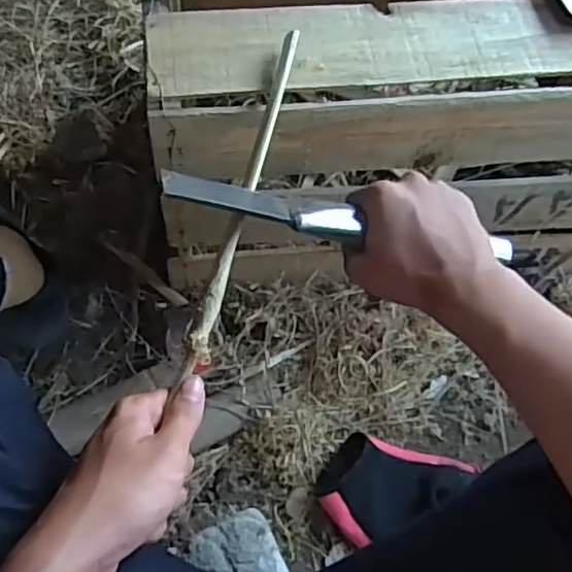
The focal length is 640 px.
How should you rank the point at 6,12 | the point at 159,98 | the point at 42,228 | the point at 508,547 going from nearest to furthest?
the point at 508,547 < the point at 159,98 < the point at 42,228 < the point at 6,12

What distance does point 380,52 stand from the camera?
0.531 m

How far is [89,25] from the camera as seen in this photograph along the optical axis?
97.3cm

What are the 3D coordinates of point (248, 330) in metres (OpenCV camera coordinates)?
(-0.044, 0.050, 0.751)

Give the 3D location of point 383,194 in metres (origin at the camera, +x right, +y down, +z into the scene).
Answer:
(0.067, -0.064, 0.447)

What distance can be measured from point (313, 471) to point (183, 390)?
1.108 ft

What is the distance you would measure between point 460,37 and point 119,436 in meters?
0.424

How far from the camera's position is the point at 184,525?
0.680 m

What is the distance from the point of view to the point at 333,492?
0.677 meters

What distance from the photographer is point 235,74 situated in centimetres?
50.9

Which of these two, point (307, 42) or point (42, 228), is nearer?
point (307, 42)

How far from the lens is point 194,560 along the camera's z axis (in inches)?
22.43

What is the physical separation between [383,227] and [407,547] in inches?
8.27

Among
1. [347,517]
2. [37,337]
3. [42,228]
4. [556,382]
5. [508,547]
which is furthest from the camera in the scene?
[42,228]

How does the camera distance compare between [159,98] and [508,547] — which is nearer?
[508,547]

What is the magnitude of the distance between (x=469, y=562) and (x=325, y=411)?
291 millimetres

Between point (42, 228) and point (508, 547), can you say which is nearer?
point (508, 547)

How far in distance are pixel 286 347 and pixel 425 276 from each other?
342mm

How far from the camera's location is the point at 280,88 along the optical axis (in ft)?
1.572

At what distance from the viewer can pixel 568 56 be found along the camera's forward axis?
542mm

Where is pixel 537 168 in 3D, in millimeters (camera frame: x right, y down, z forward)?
(357, -169, 937)

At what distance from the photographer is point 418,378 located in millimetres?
746

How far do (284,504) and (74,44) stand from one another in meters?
0.735
